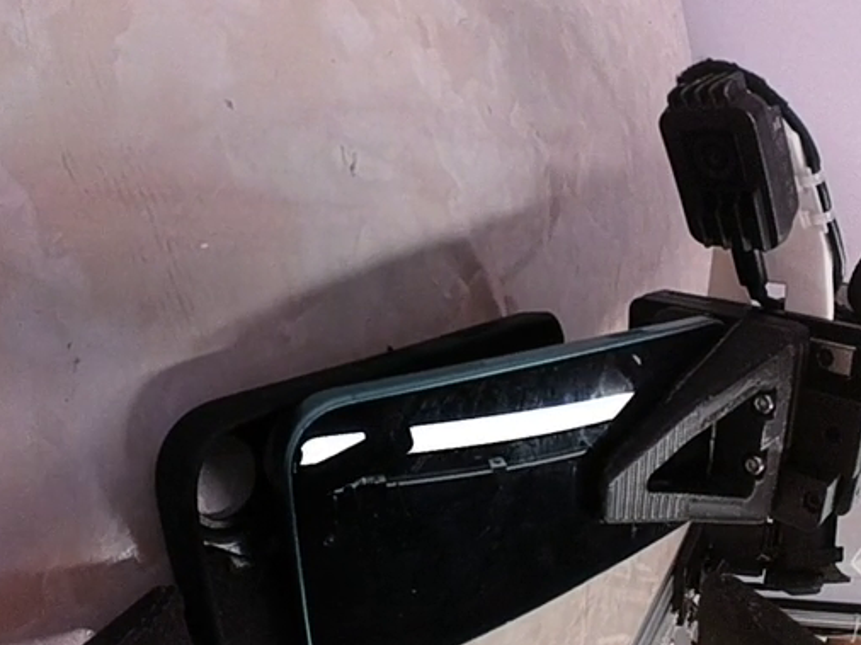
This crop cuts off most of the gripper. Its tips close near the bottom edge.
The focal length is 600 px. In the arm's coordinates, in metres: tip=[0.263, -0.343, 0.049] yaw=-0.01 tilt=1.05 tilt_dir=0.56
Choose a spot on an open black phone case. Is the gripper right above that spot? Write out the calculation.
Open black phone case: pixel (222, 579)
Where the gripper would land: (334, 588)
Gap right in the image ≈ -0.020 m
Gap up in the image ≈ 0.006 m
Image right, in the arm's axes = (cos(yaw), sin(yaw)) = (cos(-0.01), sin(-0.01)) = (1.000, -0.010)
Image up, in the arm's axes = (-sin(yaw), cos(yaw)) = (0.010, 1.000)
Move = gap right · image right + gap up · image up = -0.020 · (1.000, -0.010) + 0.006 · (0.010, 1.000) = (-0.020, 0.006) m
Target = tip + move = (0.263, -0.343) + (-0.020, 0.006) = (0.243, -0.337) m
Distance to move = √((-0.020)² + 0.006²) = 0.021 m
Lined up (within 0.02 m)? 0.021 ≥ 0.02, so no
